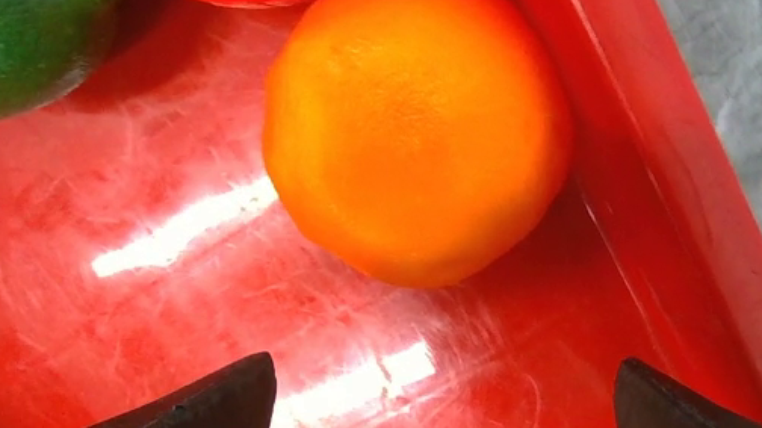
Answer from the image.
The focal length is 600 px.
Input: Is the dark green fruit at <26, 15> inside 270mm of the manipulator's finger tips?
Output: yep
